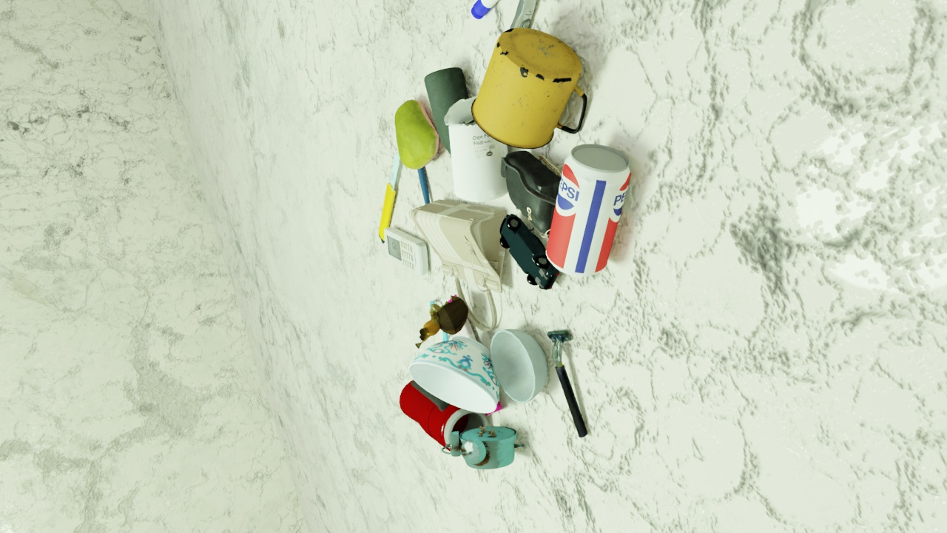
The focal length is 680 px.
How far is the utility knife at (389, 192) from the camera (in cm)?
123.5
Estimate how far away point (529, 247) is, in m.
0.86
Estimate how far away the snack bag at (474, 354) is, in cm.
110.4
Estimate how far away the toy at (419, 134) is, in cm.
105.4
